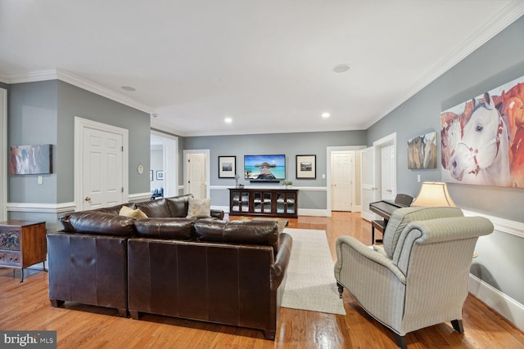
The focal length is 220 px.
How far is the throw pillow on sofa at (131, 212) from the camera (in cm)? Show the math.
Endpoints: (119, 211), (148, 217)
Actual size ≈ 34.5 cm
Size in pixels = √((148 − 119)² + (217 − 211)²) = 30 px
Depth = focal length × actual size ÷ size in pixels = 220 × 34.5 ÷ 30 = 253.0 cm
